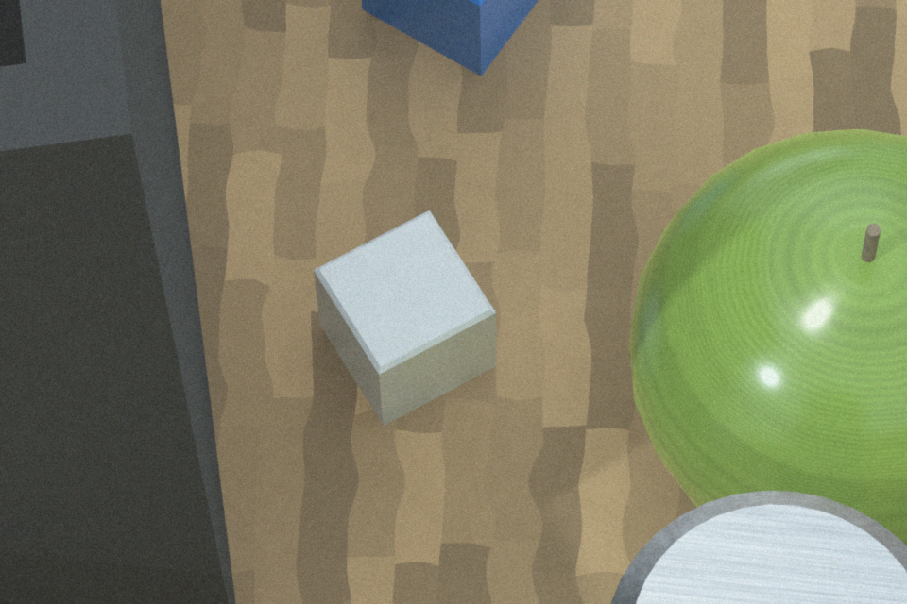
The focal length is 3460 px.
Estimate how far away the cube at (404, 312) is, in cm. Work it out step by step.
Actual span ≈ 3.5 cm
Edges: (367, 242), (446, 392)
Apparent span = √((446 - 367)² + (392 - 242)²) = 170 px
Distance = focal length × actual span / apparent span = 3460 × 3.5 / 170 = 71.2 cm
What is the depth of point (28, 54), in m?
0.47
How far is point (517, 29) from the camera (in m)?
0.72
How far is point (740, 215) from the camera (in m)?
0.62
